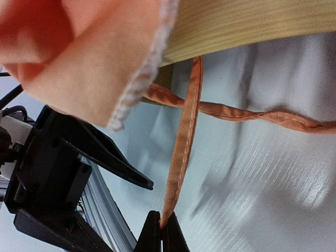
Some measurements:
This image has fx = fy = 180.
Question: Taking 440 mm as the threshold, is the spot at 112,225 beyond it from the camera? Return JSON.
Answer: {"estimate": false}

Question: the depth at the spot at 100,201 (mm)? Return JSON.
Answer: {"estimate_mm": 254}

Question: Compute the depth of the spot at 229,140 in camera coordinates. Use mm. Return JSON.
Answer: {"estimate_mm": 106}

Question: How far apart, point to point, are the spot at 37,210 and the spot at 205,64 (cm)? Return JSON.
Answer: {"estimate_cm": 17.1}

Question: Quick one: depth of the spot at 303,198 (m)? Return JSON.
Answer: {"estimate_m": 0.065}

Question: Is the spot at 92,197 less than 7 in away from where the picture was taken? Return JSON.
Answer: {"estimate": false}

